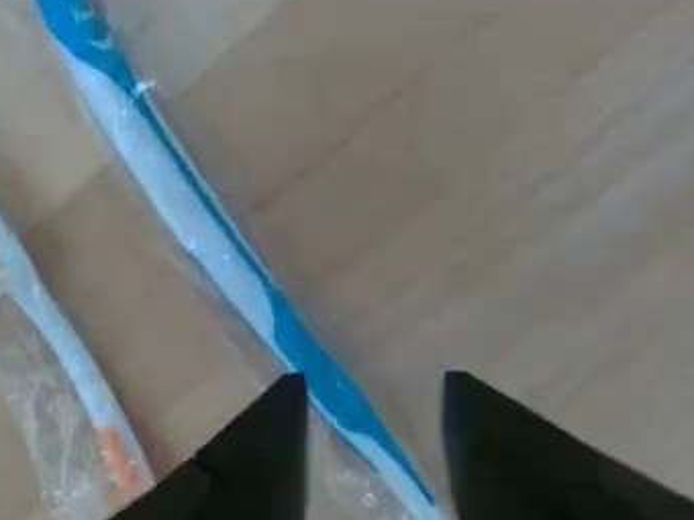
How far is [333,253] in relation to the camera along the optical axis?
13.7 centimetres

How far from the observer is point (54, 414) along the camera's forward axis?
147 millimetres

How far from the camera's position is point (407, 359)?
0.143m

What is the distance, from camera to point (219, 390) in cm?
14.5

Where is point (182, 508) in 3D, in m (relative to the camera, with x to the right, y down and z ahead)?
(-0.016, 0.024, 0.062)

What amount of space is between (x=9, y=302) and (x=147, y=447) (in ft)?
0.148

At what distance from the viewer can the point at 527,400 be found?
146mm

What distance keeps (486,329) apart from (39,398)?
0.101 meters

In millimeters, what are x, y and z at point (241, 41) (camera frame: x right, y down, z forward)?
(-20, -41, 125)

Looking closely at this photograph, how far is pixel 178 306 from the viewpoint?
5.51 inches

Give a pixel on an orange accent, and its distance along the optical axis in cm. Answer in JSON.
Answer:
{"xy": [119, 459], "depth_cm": 14.7}

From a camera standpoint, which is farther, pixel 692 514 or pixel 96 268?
pixel 96 268

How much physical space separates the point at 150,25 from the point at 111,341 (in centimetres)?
6.7

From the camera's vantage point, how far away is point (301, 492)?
9.0 cm

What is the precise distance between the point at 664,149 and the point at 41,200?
4.89 inches

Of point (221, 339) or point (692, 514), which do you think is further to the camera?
point (221, 339)

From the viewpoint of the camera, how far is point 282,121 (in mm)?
129
